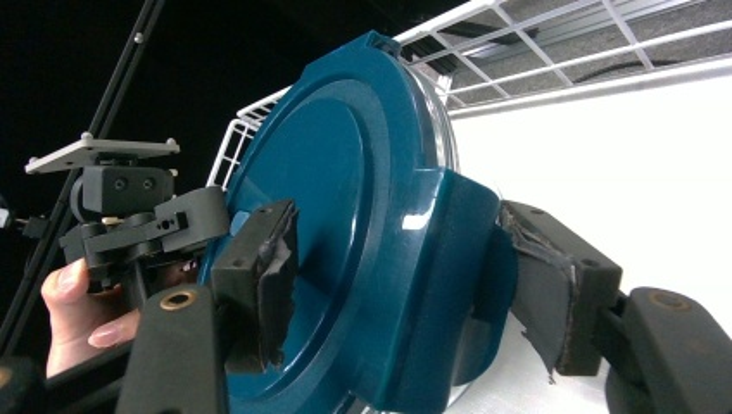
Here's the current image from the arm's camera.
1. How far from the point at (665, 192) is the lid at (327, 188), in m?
0.098 m
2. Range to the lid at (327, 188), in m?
0.099 m
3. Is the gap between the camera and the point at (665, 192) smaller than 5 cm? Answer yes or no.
No
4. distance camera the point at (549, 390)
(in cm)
11.2 cm
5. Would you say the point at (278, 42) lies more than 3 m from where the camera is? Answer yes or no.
No
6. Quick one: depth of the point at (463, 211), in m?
0.066 m
